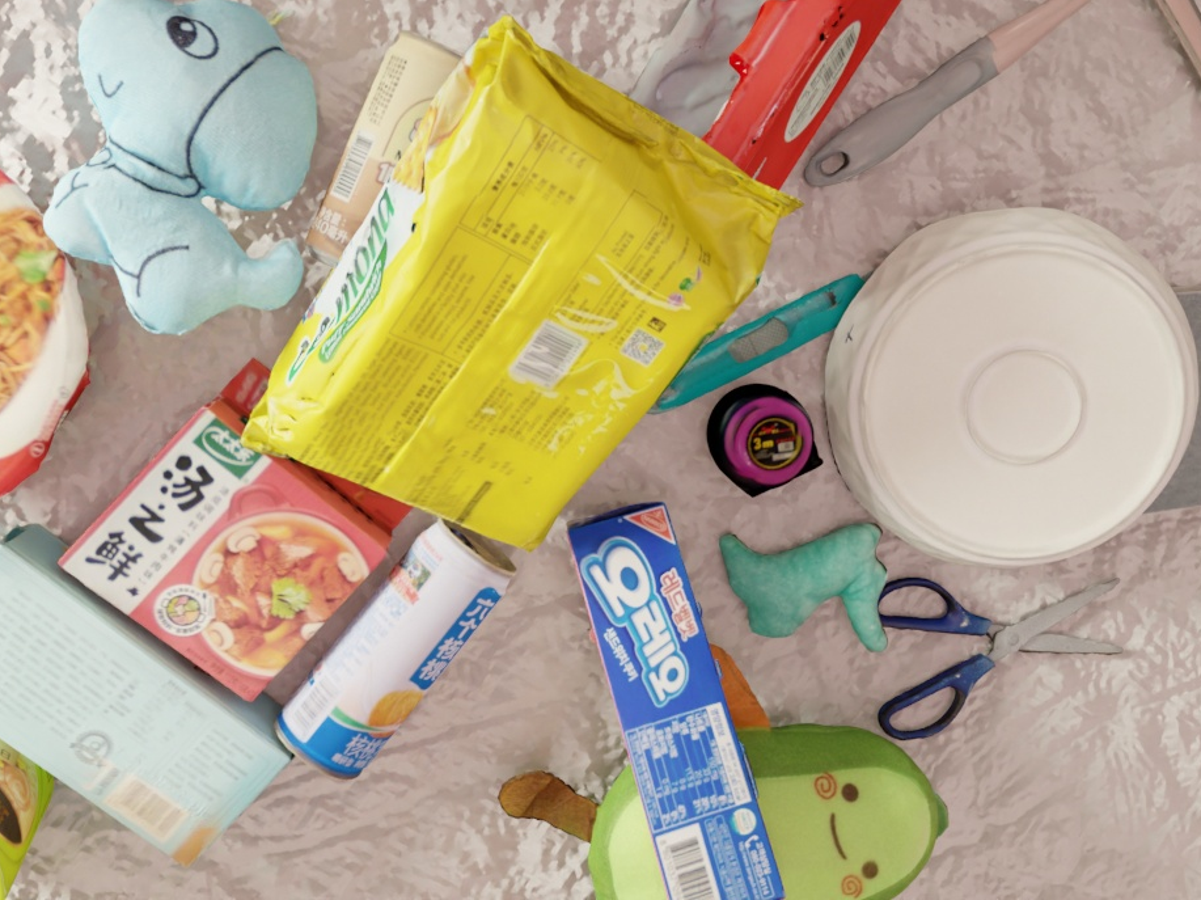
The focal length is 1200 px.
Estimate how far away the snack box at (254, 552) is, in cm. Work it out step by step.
Opposite edges: (268, 368), (73, 577)
True size ≈ 14.2 cm
Size in the image = sqrt((268 - 73)^2 + (577 - 368)^2) = 286 px
Distance = focal length * true size / size in the image = 1200 * 14.2 / 286 = 59.6 cm
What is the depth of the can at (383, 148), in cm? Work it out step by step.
Opposite edges: (431, 42), (308, 247)
True size ≈ 11.6 cm
Size in the image = sqrt((431 - 308)^2 + (247 - 42)^2) = 239 px
Distance = focal length * true size / size in the image = 1200 * 11.6 / 239 = 58.2 cm
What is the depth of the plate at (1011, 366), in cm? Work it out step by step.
Opposite edges: (823, 394), (1200, 394)
True size ≈ 20.4 cm
Size in the image = 1200 - 823 = 377 px
Distance = focal length * true size / size in the image = 1200 * 20.4 / 377 = 64.9 cm
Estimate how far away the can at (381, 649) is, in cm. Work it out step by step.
Opposite edges: (483, 539), (308, 762)
True size ≈ 14.6 cm
Size in the image = sqrt((483 - 308)^2 + (762 - 539)^2) = 283 px
Distance = focal length * true size / size in the image = 1200 * 14.6 / 283 = 61.9 cm
